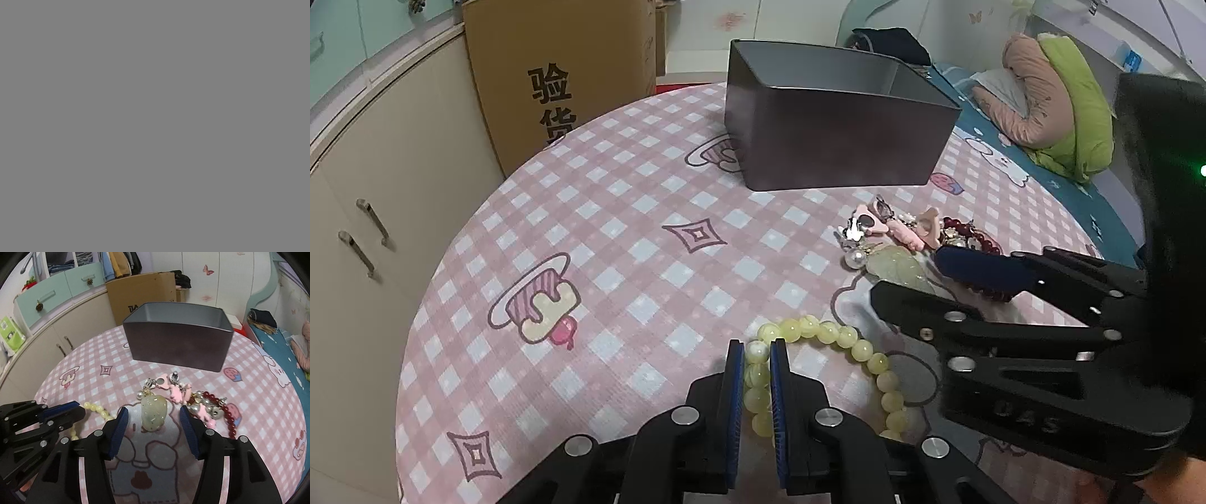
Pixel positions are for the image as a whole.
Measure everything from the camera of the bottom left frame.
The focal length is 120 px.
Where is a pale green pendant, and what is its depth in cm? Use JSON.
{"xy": [154, 414], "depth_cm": 12.7}
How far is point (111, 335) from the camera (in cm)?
26.4
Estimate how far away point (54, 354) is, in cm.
50.5
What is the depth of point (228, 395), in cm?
13.3
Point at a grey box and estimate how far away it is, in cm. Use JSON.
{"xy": [178, 343], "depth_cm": 14.3}
